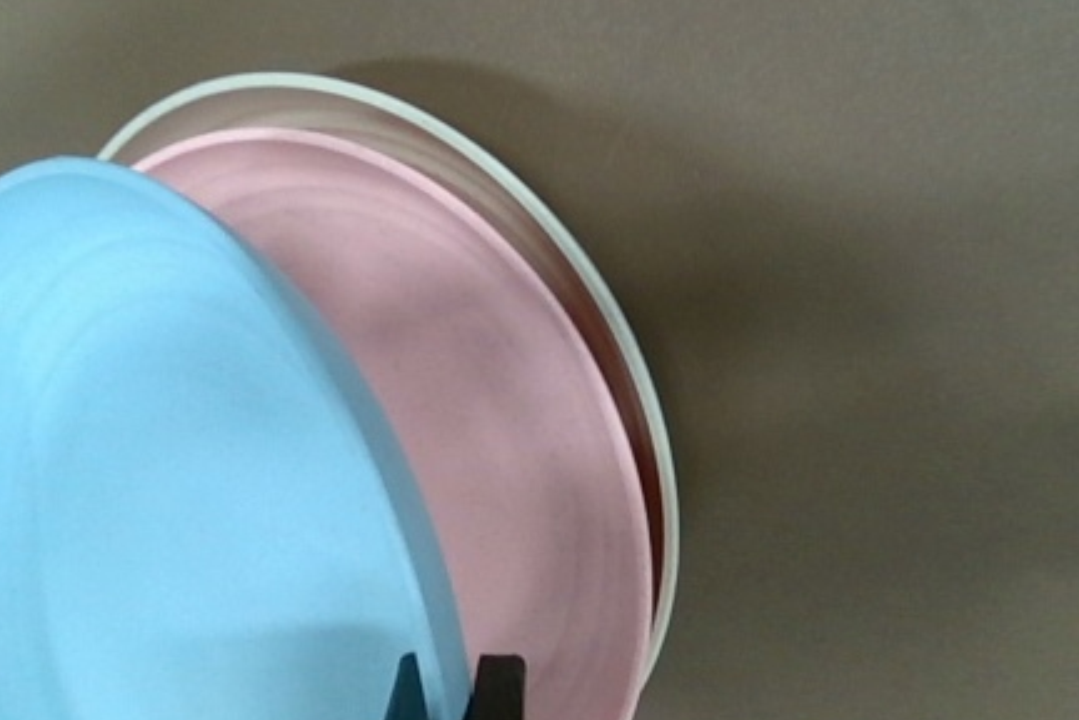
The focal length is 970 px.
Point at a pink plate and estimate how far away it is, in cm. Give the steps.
Pixel: (483, 376)
Edges: (277, 129), (643, 669)
Apparent size = √((643 − 277)² + (669 − 129)²) = 652 px
Physical size ≈ 14.8 cm
Distance from the camera = focal length × physical size ÷ apparent size = 970 × 14.8 ÷ 652 = 22.0 cm
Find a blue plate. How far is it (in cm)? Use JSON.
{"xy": [151, 546], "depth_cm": 21.6}
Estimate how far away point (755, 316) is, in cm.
20.3
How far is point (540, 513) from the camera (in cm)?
21.6
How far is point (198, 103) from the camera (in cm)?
24.5
